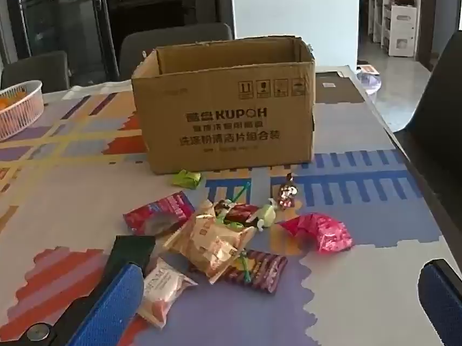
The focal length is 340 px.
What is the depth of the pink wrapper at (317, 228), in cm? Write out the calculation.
Actual size ≈ 6.2 cm
Edges: (297, 216), (348, 248)
Size in the image = √((348 − 297)² + (248 − 216)²) = 60 px
Depth = focal length × actual size ÷ size in the image = 340 × 6.2 ÷ 60 = 35.1 cm
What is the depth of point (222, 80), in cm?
38.7
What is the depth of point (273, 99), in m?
0.408
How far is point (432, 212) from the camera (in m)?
0.373
